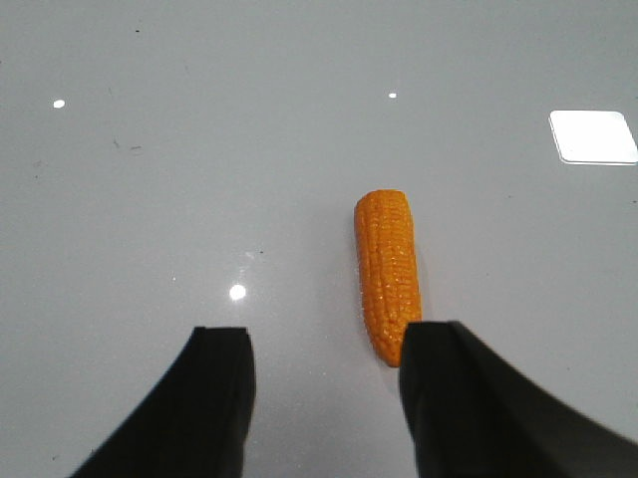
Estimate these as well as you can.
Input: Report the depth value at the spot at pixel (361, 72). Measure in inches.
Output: 21.1
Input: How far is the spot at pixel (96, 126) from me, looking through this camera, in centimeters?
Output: 49.8
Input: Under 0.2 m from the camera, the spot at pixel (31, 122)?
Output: nope
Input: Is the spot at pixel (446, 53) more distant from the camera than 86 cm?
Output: nope
